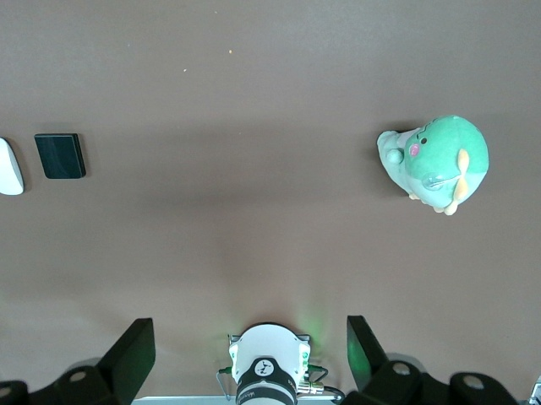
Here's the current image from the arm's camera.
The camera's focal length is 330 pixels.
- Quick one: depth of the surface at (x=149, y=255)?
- around 0.688 m
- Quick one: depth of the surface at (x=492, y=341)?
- around 0.733 m
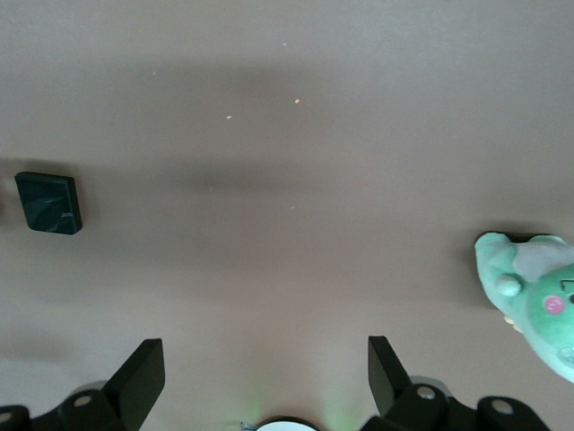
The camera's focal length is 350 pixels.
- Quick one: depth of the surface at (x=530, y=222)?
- around 0.434 m
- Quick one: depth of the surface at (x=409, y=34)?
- around 0.358 m
